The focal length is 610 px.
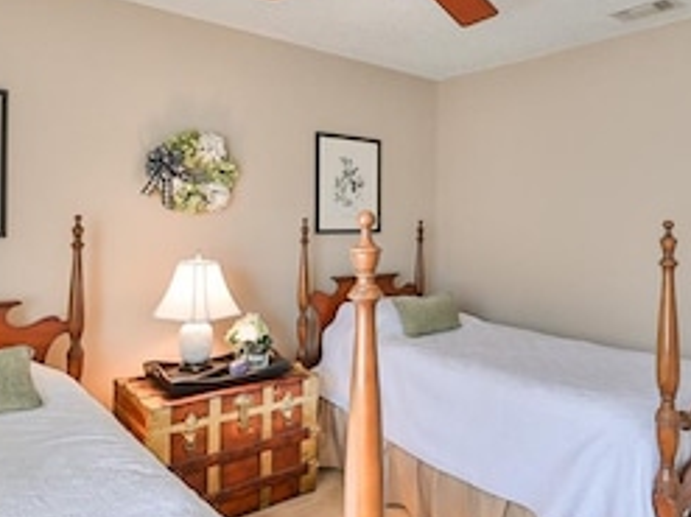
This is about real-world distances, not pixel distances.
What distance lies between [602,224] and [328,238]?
1.66 m

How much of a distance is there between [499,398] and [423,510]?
2.39 feet

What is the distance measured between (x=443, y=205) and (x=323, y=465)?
2.05 m

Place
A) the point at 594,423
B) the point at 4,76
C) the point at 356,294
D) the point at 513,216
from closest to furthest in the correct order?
the point at 356,294
the point at 594,423
the point at 4,76
the point at 513,216

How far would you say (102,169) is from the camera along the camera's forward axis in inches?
116

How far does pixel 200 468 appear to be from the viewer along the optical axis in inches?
110

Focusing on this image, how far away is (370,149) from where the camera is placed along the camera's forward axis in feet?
13.3

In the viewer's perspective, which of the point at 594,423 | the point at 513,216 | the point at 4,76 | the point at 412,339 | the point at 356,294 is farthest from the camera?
the point at 513,216

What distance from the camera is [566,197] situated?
373cm

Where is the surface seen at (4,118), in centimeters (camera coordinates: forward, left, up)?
(264, 148, 63)

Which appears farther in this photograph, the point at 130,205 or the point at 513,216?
the point at 513,216

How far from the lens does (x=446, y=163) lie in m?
4.48

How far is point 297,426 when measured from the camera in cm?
312

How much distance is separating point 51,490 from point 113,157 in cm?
181

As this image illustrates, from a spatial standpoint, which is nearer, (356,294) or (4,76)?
(356,294)

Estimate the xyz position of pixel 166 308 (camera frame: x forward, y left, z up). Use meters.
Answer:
(2.92, 0.84, -0.21)

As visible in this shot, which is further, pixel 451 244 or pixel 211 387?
pixel 451 244

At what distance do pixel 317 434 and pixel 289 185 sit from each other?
1.42m

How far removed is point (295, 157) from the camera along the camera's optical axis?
12.0ft

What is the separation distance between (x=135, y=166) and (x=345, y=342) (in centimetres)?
146

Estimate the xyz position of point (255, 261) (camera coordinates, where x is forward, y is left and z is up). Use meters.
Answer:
(3.53, 0.51, 0.01)

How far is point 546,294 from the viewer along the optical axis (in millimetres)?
3864

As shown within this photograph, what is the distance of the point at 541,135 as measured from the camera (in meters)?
3.84
